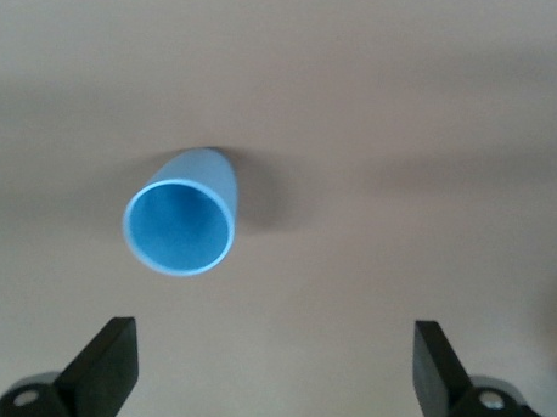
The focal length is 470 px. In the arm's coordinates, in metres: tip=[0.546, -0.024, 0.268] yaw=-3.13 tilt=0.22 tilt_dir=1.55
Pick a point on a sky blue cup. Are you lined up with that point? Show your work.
Sky blue cup: at (179, 218)
Where the gripper would land: (297, 126)
Gap right in the image ≈ -0.104 m
Gap up in the image ≈ -0.074 m
Image right, in the arm's axes = (cos(yaw), sin(yaw)) = (cos(-3.13), sin(-3.13)) = (-1.000, -0.012)
Image up, in the arm's axes = (-sin(yaw), cos(yaw)) = (0.012, -1.000)
Move = gap right × image right + gap up × image up = -0.104 × (-1.000, -0.012) + (-0.074) × (0.012, -1.000) = (0.103, 0.075) m
Goal = tip + move = (0.546, -0.024) + (0.103, 0.075) = (0.649, 0.051) m
Length of the move = √(0.103² + 0.075²) = 0.127 m
Lined up (within 0.02 m)? 0.127 ≥ 0.02, so no
